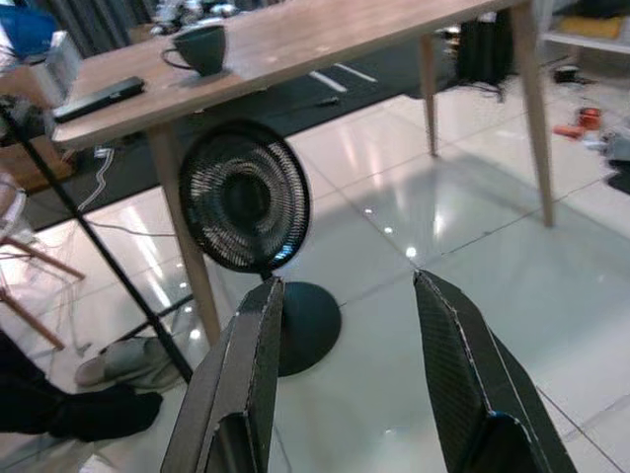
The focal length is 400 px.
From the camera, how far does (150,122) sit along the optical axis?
602mm

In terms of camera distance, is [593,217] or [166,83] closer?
[166,83]

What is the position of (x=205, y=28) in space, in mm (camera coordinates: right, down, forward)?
(-183, -350, 670)

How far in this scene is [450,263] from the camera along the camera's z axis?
1153mm

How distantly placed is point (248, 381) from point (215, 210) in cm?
73.2

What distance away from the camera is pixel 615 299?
3.128 feet

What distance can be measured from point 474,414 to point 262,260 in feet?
2.474

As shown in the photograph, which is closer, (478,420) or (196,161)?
(478,420)

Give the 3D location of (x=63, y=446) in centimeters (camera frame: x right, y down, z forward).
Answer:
(-59.0, 49.4, 94.5)

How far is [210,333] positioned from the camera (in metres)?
0.877

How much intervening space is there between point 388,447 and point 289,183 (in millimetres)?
579

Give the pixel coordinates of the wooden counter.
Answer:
(295,44)

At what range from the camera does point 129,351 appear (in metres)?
1.047

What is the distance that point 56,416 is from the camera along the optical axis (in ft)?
2.946

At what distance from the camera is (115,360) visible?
1.035 metres

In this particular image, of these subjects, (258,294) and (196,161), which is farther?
(196,161)

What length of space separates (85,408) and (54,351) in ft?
1.186

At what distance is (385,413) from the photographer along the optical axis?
0.858 m
